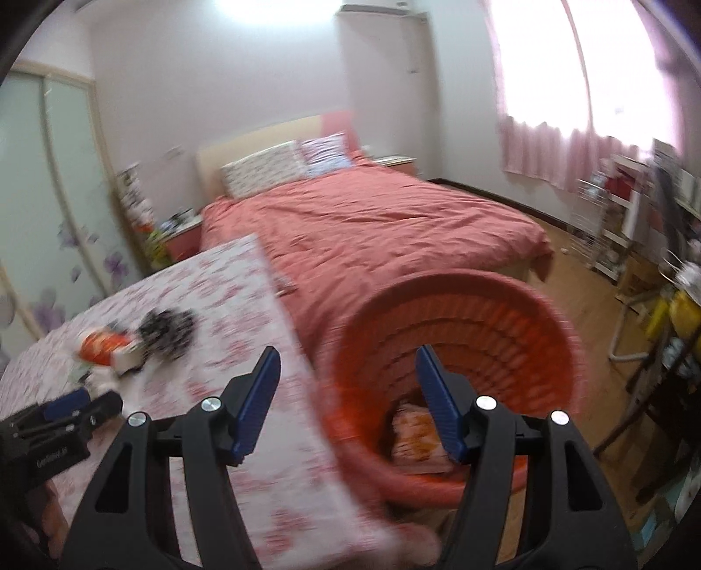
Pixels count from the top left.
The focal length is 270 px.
<question>camera to the spot at x=520, y=192 distance pls
I need it in m. Roughly is fine. Return JSON.</question>
<answer>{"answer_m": 2.1}</answer>
<question>Is the spot at x=393, y=83 at less than 0.93 m from the camera? Return JSON.</question>
<answer>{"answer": false}</answer>
<question>The spot at x=312, y=230 further away than the spot at x=148, y=199? Return JSON.</question>
<answer>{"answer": false}</answer>
<question>What's the range from the camera to the spot at x=401, y=411 in m? Roughly is fine. Return JSON.</question>
<answer>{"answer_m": 0.4}</answer>
